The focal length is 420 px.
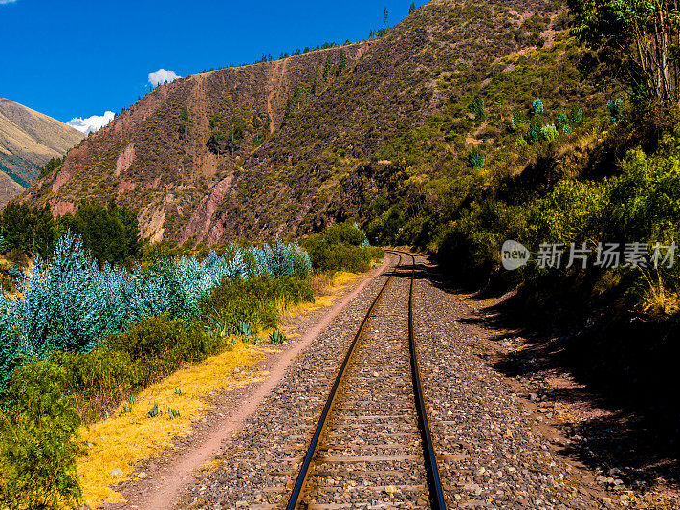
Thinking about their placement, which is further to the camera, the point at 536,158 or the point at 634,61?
the point at 536,158

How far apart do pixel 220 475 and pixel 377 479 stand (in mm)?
1852

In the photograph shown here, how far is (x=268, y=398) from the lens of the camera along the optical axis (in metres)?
7.44

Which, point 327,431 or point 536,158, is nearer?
point 327,431

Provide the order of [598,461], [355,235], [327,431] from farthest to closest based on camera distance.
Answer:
1. [355,235]
2. [327,431]
3. [598,461]

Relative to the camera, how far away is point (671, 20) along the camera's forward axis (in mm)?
11496

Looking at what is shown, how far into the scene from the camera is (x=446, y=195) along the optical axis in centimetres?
3803

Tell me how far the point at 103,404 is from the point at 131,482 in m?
2.74

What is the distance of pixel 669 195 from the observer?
7174 mm

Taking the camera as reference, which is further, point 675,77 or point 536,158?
point 536,158

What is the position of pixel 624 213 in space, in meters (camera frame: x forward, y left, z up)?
(8.30, -5.52, 0.80)

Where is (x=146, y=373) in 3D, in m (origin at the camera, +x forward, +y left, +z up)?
(8.54, 3.96, -2.43)

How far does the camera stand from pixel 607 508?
404 centimetres

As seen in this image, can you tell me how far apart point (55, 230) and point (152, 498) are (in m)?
66.8

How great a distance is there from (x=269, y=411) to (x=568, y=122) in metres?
49.2

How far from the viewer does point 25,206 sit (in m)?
76.9

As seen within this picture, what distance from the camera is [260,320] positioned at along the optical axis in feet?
40.9

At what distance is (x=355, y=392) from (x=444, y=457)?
2412 mm

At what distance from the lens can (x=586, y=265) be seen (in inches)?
381

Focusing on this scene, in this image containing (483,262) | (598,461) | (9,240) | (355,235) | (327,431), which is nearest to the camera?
(598,461)

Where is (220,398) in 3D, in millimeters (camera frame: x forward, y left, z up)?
(7625, 2184, -2618)

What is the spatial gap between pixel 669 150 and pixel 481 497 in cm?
820

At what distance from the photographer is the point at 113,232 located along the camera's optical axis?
61.9 m
